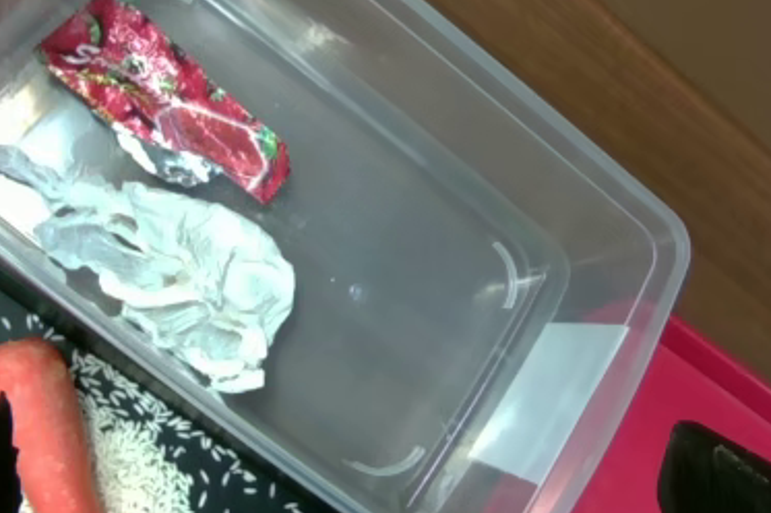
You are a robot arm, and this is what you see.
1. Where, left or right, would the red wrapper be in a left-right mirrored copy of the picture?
right
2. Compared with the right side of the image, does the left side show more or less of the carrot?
more
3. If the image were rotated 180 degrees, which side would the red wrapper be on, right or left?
right
